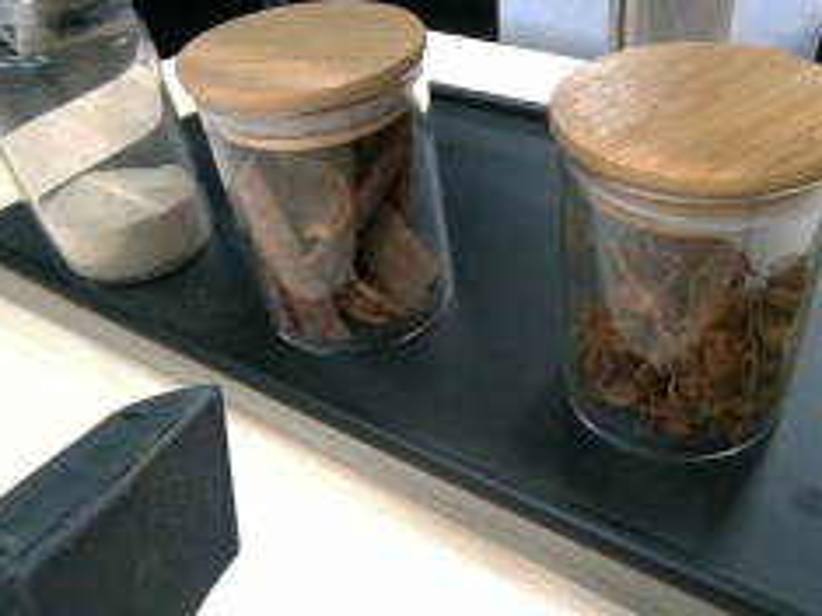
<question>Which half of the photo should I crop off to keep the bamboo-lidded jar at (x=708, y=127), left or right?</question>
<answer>left</answer>
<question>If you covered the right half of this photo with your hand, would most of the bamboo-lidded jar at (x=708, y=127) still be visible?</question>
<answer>no</answer>
